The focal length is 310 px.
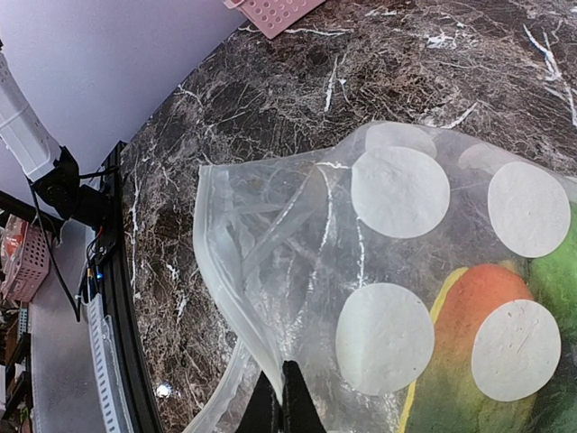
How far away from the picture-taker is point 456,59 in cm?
22.8

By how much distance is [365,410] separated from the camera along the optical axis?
0.613 ft

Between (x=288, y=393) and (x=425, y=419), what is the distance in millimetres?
164

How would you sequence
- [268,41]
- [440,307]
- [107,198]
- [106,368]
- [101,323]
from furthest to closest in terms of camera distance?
[107,198], [268,41], [101,323], [106,368], [440,307]

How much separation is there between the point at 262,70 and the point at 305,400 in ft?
1.336

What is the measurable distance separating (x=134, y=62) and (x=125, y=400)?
58.0cm

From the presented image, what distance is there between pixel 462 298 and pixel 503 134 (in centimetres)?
12.4

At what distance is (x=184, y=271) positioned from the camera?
316 millimetres

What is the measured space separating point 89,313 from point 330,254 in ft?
1.289

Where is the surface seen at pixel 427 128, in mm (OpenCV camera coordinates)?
(118, -71, 222)

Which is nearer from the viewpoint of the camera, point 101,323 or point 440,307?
point 440,307

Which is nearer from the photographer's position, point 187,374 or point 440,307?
point 440,307

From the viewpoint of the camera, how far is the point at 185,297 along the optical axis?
299mm

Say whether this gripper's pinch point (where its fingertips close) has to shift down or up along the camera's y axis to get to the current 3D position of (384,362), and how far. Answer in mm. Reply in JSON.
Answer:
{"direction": "down", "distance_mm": 52}

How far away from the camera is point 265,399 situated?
70 millimetres

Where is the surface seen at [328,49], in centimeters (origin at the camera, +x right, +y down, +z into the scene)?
(5.8, -20.2, 33.2)

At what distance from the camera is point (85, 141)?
0.584 m

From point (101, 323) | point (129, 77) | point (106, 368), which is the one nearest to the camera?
point (106, 368)

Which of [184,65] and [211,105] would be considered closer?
[211,105]

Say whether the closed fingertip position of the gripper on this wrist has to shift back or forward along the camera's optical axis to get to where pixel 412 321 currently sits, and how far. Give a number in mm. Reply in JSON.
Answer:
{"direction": "forward", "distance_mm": 106}

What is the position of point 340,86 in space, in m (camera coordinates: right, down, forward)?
(0.062, -0.135, 0.295)

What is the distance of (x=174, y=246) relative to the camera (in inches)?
13.49

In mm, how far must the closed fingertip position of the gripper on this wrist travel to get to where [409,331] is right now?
142

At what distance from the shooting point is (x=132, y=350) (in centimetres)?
31.7

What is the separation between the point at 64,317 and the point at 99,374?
20.7cm

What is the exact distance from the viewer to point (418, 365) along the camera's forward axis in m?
0.184

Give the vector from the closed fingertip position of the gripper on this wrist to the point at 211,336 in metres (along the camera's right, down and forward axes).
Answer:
(-0.063, 0.056, 0.168)
